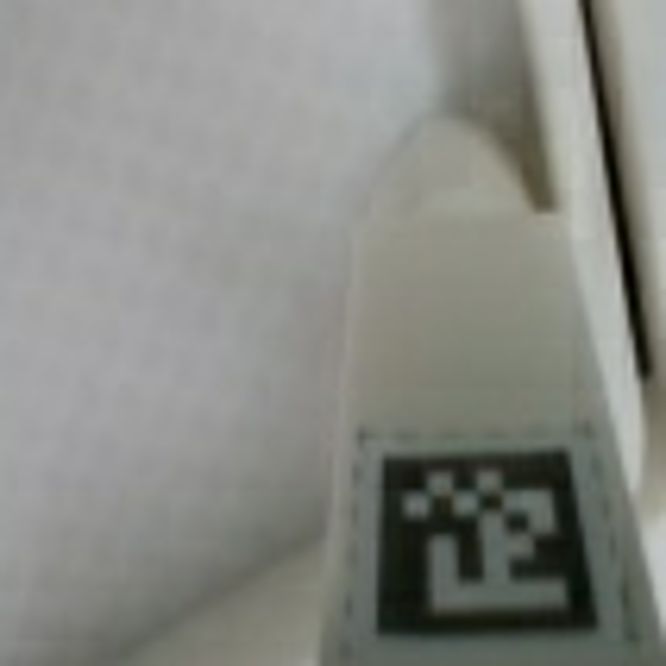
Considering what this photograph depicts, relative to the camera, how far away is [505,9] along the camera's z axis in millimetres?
169

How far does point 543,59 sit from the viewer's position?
5.77 inches

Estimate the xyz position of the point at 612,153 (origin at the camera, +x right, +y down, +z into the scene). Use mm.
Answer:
(43, -16, 151)

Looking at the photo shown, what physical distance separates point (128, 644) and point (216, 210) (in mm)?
52

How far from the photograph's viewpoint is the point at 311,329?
0.182 metres

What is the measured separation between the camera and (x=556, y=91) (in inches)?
5.78

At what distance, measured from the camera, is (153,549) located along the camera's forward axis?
191mm

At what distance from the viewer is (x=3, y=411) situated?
187 millimetres

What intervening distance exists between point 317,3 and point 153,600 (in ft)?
0.235

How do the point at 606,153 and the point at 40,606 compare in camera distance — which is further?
the point at 40,606

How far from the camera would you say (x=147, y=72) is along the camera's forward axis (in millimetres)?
174

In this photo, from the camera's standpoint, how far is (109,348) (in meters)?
0.184

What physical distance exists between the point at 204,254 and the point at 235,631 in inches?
1.53

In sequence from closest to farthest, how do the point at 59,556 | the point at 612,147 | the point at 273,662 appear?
1. the point at 612,147
2. the point at 273,662
3. the point at 59,556

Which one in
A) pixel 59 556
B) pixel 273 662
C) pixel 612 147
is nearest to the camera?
pixel 612 147

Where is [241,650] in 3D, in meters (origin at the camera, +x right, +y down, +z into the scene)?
(-0.016, 0.032, 0.178)

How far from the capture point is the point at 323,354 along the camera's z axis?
183 mm

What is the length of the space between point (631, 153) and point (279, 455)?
0.241ft

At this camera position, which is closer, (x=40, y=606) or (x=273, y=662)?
(x=273, y=662)

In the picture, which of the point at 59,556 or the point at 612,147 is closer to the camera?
the point at 612,147

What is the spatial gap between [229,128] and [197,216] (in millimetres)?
11

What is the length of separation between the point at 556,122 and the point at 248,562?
7.8cm

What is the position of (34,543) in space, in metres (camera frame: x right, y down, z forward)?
(-0.055, 0.022, 0.192)
